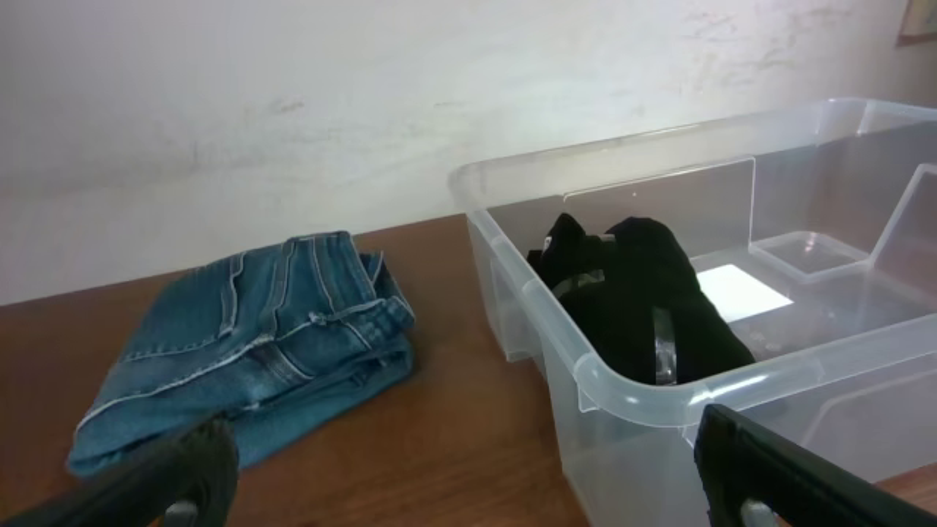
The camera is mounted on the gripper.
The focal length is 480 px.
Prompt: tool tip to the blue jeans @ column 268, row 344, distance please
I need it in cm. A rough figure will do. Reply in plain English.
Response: 25 cm in a straight line.

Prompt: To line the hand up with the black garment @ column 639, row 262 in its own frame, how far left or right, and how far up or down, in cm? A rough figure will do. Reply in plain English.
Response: The sideways and vertical offset from the gripper's axis to the black garment @ column 639, row 262 is 12 cm to the right and 8 cm down.

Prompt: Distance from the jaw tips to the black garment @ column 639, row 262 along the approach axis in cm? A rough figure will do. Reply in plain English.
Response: 24 cm or so.

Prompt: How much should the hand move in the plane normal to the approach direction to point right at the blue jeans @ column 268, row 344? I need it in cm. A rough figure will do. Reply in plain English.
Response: In the tool frame, pointing the fingers straight at the blue jeans @ column 268, row 344 calls for a shift of 13 cm to the left and 11 cm down.

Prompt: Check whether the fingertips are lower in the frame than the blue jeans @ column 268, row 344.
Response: Yes.

